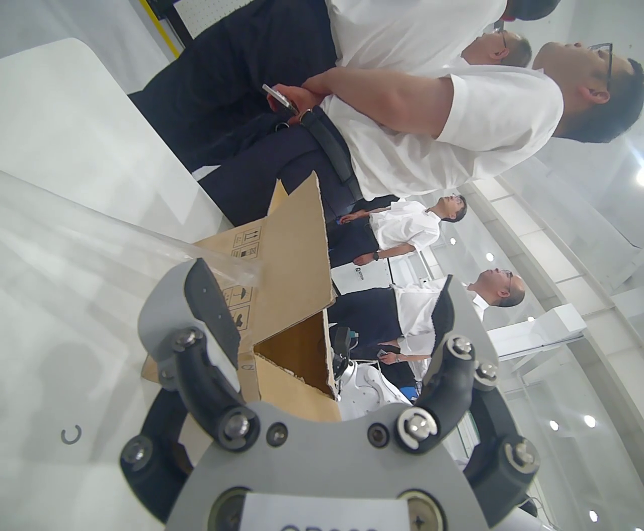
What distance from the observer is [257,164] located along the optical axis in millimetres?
590

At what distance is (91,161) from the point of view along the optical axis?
0.300 metres

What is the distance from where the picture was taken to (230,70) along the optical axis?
0.619m

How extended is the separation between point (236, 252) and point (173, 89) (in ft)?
2.014

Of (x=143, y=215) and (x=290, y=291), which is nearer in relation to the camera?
(x=290, y=291)

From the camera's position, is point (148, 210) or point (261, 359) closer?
point (261, 359)

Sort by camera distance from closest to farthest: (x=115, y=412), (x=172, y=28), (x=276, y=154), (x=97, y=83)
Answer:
1. (x=115, y=412)
2. (x=97, y=83)
3. (x=276, y=154)
4. (x=172, y=28)

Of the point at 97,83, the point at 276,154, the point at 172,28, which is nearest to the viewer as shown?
the point at 97,83

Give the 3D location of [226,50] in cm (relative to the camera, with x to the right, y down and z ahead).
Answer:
(-26.1, -56.4, 59.2)

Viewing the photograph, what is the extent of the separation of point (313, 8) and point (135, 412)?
0.888m

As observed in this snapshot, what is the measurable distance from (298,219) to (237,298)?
5.18 inches

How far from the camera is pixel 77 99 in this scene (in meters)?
0.295

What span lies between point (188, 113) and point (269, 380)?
0.776 m

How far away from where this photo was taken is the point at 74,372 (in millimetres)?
228

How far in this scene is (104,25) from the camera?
3.487 ft

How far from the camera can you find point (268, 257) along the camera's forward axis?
13.01 inches

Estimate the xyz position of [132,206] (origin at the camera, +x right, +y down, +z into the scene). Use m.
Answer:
(-0.291, -0.089, 0.346)

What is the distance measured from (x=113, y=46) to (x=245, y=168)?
1369 mm

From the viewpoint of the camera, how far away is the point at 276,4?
548 millimetres

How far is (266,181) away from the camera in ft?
1.953

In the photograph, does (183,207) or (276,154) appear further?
(276,154)

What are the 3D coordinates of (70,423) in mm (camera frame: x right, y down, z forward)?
(-249, 153, 210)

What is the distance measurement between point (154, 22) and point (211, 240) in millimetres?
2142
